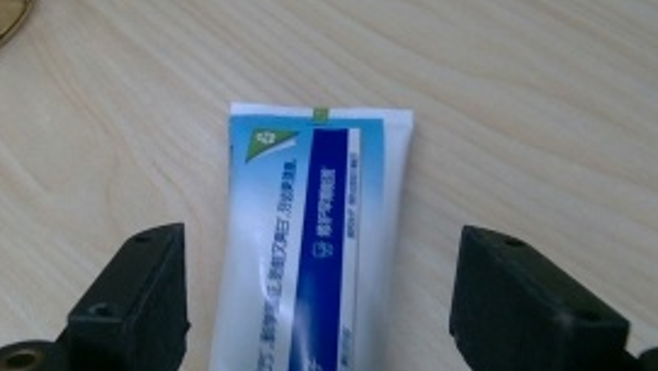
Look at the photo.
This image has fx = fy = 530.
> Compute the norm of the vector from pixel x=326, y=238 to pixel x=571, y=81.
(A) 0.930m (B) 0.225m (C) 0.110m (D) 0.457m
C
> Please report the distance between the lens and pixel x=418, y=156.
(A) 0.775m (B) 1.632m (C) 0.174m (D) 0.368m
C
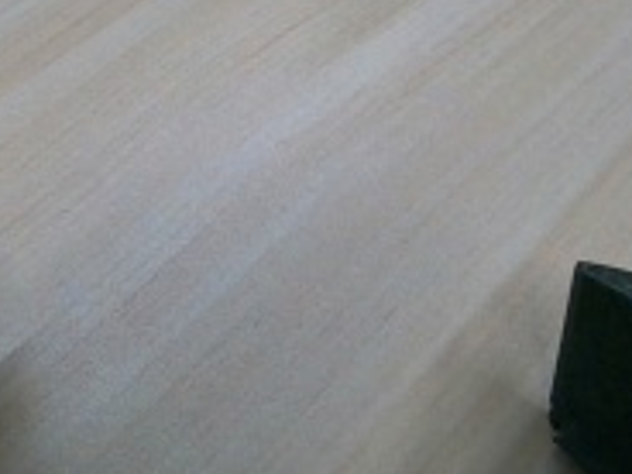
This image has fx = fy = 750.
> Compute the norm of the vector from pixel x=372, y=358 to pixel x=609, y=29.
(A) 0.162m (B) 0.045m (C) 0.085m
C
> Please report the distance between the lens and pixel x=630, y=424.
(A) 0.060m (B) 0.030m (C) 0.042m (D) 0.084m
D
